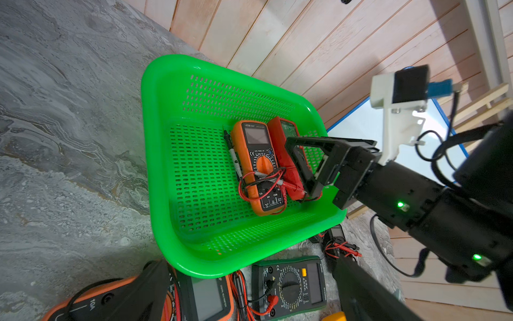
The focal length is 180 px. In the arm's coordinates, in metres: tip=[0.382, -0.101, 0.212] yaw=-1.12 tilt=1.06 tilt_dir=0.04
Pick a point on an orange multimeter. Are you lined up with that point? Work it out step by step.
Orange multimeter: pixel (256, 164)
Going straight down, the gripper lands at: (190, 263)
Offset right in the picture ≈ 0.112 m
Offset up in the picture ≈ 0.147 m
Picture right, in the arm's axes = (cos(yaw), sin(yaw)) = (cos(-1.12), sin(-1.12)) = (0.436, -0.900)
Picture up, in the arm's axes = (-sin(yaw), cos(yaw)) = (0.900, 0.436)
Move = offset right × picture right + offset up × picture up = 0.112 × (0.436, -0.900) + 0.147 × (0.900, 0.436) = (0.181, -0.037) m
New position = tip + move = (0.382, -0.101) + (0.181, -0.037) = (0.563, -0.138) m
Distance to move = √(0.181² + (-0.037)²) = 0.185 m
Lined up (within 0.02 m)? 0.185 ≥ 0.02, so no
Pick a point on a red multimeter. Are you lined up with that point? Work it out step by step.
Red multimeter: pixel (280, 133)
Going straight down, the gripper lands at: (190, 263)
Offset right in the picture ≈ 0.166 m
Offset up in the picture ≈ 0.224 m
Picture right, in the arm's axes = (cos(yaw), sin(yaw)) = (cos(-1.12), sin(-1.12)) = (0.436, -0.900)
Picture up, in the arm's axes = (-sin(yaw), cos(yaw)) = (0.900, 0.436)
Move = offset right × picture right + offset up × picture up = 0.166 × (0.436, -0.900) + 0.224 × (0.900, 0.436) = (0.274, -0.052) m
New position = tip + move = (0.382, -0.101) + (0.274, -0.052) = (0.656, -0.153) m
Distance to move = √(0.274² + (-0.052)²) = 0.279 m
Lined up (within 0.02 m)? 0.279 ≥ 0.02, so no
